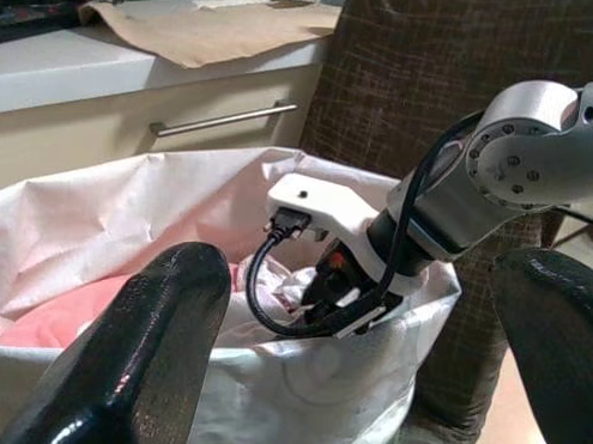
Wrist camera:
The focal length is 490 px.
Where along the depth axis is the spot at pixel (534, 330), counting from the camera? In inches, please. Answer: 3 inches
How far apart are the spot at pixel (88, 74) and the spot at pixel (144, 40) in real space, point to point? In inches, please. Answer: 4 inches
Any idea how far the spot at pixel (100, 101) is from the spot at pixel (391, 55)? In inches, please. Answer: 14 inches
What is the distance between the spot at pixel (534, 330) and the spot at pixel (222, 406), measured point to point? In inches, please. Answer: 9 inches
Which is nearer to us in this shot, the spot at pixel (222, 406) or the spot at pixel (144, 40)? Answer: The spot at pixel (222, 406)
Could you estimate how far the spot at pixel (146, 226) is from the camera? In inches, please. Answer: 21 inches
What depth does the camera see the spot at pixel (391, 55) at? In inches, please. Answer: 23 inches
How far is the spot at pixel (100, 101) from where the picture was taken? In inches, please. Answer: 22 inches
